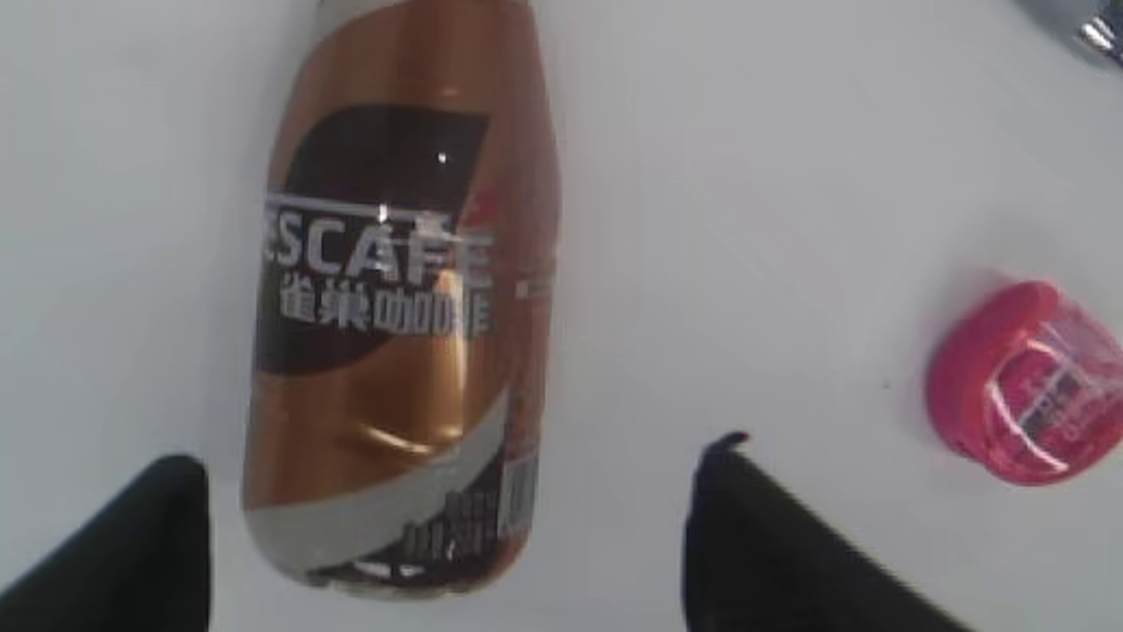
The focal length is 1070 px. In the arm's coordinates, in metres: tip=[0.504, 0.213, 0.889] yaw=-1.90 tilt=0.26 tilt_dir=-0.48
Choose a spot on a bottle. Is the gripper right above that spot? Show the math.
Bottle: at (411, 213)
Spot straight below the gripper: (429, 390)
Offset right in the image ≈ -0.003 m
Offset up in the image ≈ 0.031 m
Image right, in the arm's axes = (cos(yaw), sin(yaw)) = (cos(-1.90), sin(-1.90)) = (-0.323, -0.946)
Image up, in the arm's axes = (-sin(yaw), cos(yaw)) = (0.946, -0.323)
Move = offset right · image right + offset up · image up = -0.003 · (-0.323, -0.946) + 0.031 · (0.946, -0.323) = (0.030, -0.007) m
New position = tip + move = (0.504, 0.213) + (0.030, -0.007) = (0.534, 0.206) m
Length of the move = √(0.030² + (-0.007)²) = 0.031 m
Lined up (within 0.02 m)? 0.031 ≥ 0.02, so no
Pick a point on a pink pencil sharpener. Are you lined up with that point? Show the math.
Pink pencil sharpener: at (1024, 392)
Spot straight below the gripper: (429, 390)
Offset right in the image ≈ 0.131 m
Offset up in the image ≈ -0.011 m
Image right, in the arm's axes = (cos(yaw), sin(yaw)) = (cos(-1.90), sin(-1.90)) = (-0.323, -0.946)
Image up, in the arm's axes = (-sin(yaw), cos(yaw)) = (0.946, -0.323)
Move = offset right · image right + offset up · image up = 0.131 · (-0.323, -0.946) + (-0.011) · (0.946, -0.323) = (-0.053, -0.120) m
New position = tip + move = (0.504, 0.213) + (-0.053, -0.120) = (0.451, 0.093) m
Length of the move = √((-0.053)² + (-0.120)²) = 0.131 m
Lined up (within 0.02 m)? 0.131 ≥ 0.02, so no
